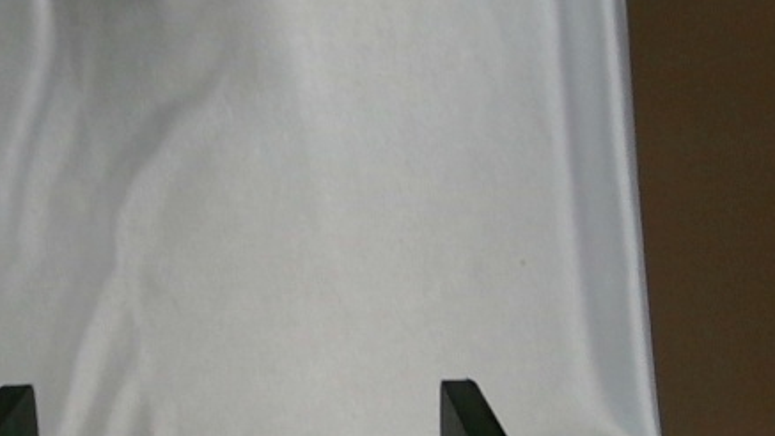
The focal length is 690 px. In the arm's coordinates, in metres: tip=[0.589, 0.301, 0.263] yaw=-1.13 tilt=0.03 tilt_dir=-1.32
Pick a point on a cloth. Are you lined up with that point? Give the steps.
Cloth: pixel (268, 171)
Where the gripper would land: (250, 187)
Offset right in the picture ≈ 0.011 m
Offset up in the picture ≈ 0.010 m
Picture right, in the arm's axes = (cos(yaw), sin(yaw)) = (cos(-1.13), sin(-1.13)) = (0.427, -0.904)
Picture up, in the arm's axes = (-sin(yaw), cos(yaw)) = (0.904, 0.427)
Move = offset right × picture right + offset up × picture up = 0.011 × (0.427, -0.904) + 0.010 × (0.904, 0.427) = (0.014, -0.006) m
New position = tip + move = (0.589, 0.301) + (0.014, -0.006) = (0.603, 0.295) m
Distance to move = √(0.014² + (-0.006)²) = 0.015 m
Lined up (within 0.02 m)? 0.015 < 0.02, so yes
